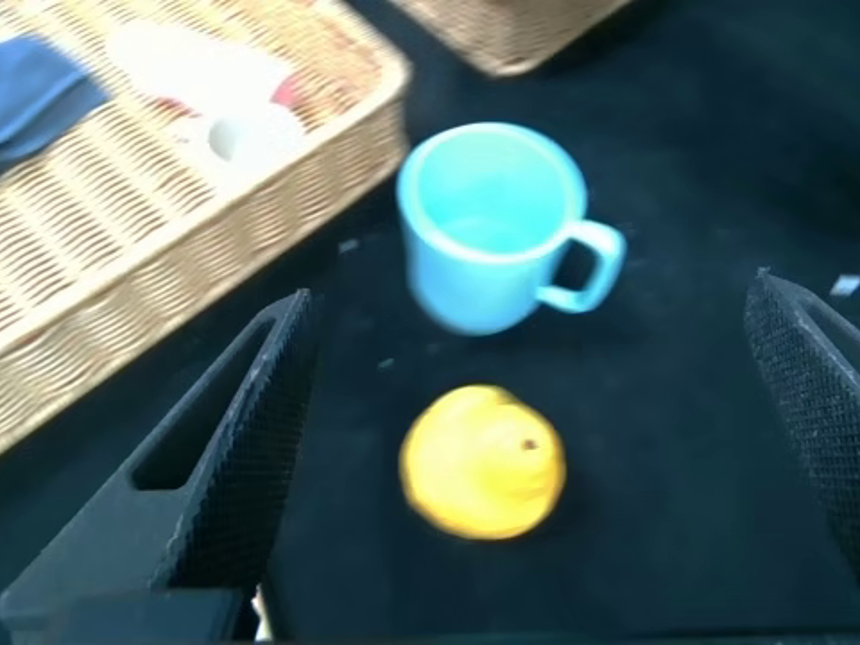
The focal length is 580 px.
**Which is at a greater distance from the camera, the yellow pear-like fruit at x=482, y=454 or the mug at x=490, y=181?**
the mug

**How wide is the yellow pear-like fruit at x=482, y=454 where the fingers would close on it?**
about 7.3 centimeters

